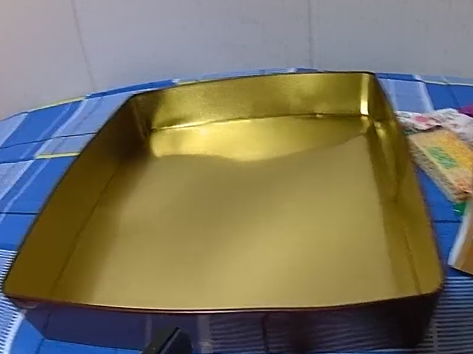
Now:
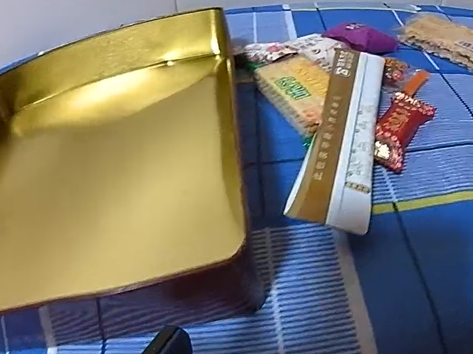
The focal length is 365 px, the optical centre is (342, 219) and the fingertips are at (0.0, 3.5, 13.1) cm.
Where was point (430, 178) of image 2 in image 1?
out of view
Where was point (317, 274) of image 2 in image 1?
[468, 318]
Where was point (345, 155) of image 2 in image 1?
out of view
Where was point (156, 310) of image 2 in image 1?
[329, 334]
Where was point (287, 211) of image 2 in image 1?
[452, 264]
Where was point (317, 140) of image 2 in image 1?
[472, 207]
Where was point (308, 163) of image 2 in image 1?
[467, 225]
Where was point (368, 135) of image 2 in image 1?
out of view
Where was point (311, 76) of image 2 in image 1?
[457, 149]
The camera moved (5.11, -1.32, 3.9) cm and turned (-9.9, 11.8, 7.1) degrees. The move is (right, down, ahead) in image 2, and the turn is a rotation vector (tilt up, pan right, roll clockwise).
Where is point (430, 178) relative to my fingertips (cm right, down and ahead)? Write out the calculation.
Match in image 1: out of view, so can't triangulate
Depth by eye ≈ 23.8 cm
Right of the camera ≈ 5.9 cm
Down from the camera ≈ -2.7 cm
From the fingertips = (right, down, depth) − fingertips = (5.9, -2.7, 23.8) − (0.0, 3.5, 13.1) = (5.9, -6.2, 10.7) cm
Is that point where the fingertips would close? no
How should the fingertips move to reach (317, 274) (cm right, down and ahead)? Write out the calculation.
Match in image 1: (468, 318)
Lens distortion: too large to triangulate
Depth by eye ≈ 19.1 cm
Right of the camera = (x − centre x) × depth / focal length = (317 − 342) × 19.1 / 365 = -1.3 cm
Down from the camera = (y − centre y) × depth / focal length = (274 − 219) × 19.1 / 365 = 2.9 cm
From the fingertips = (right, down, depth) − fingertips = (-1.3, 2.9, 19.1) − (0.0, 3.5, 13.1) = (-1.3, -0.6, 6.0) cm
Is that point where the fingertips would close? no
